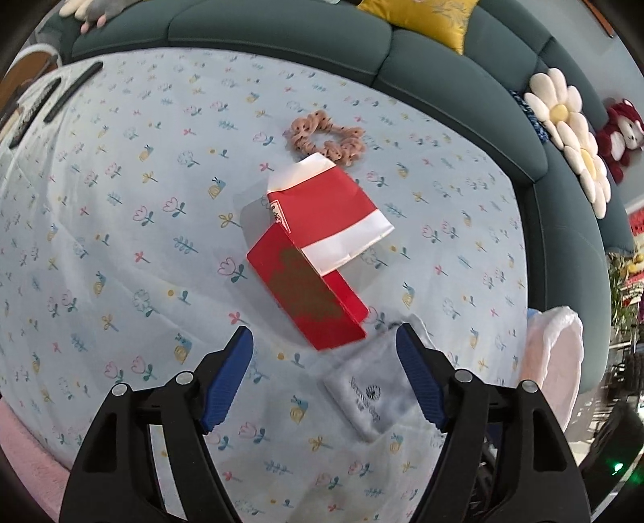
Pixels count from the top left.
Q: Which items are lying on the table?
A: A scrunchie, a red and white carton, a grey pouch and dark remote-like objects
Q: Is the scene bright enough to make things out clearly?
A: Yes, it's well lit
Q: Please tell me the depth of the red carton seen at <310, 297> as seen from the camera.
A: Approximately 16.0 centimetres
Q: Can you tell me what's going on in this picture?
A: A black gripper with blue pads reaches over a table with a floral cloth and a few small items on it, with a curved green sofa behind.
Q: Out of the pink scrunchie seen at <328, 138> and the surface at <265, 307>, which is closer in?
A: The surface at <265, 307>
